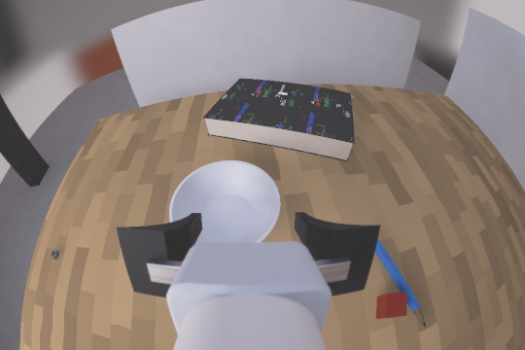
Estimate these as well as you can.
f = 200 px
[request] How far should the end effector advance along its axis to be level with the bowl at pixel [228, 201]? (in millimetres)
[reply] Approximately 52 mm.
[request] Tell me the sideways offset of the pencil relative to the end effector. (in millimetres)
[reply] Roughly 137 mm to the right for the pencil.
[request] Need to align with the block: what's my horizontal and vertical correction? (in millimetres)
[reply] 117 mm to the right and 62 mm down, then it's aligned.
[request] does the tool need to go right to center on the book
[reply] yep
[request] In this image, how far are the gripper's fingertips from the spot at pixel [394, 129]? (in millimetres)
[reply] 296 mm in a straight line.
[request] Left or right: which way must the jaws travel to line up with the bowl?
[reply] Pretty sure it's left.
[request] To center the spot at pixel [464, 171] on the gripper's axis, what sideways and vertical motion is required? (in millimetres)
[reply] Slide 366 mm to the right and 36 mm up.
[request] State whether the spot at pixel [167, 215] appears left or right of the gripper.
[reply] Going by the photo, left.
